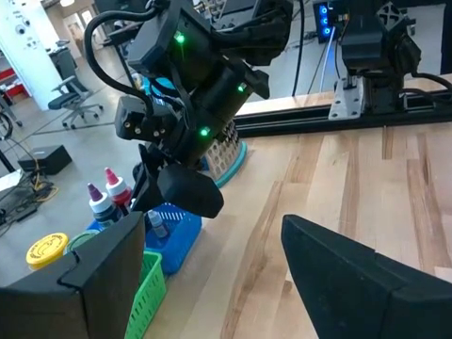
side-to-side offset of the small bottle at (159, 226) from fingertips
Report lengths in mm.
50mm left

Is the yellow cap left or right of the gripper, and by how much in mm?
166mm left

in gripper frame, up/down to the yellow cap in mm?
141mm down

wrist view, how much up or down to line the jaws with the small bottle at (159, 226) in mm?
172mm down

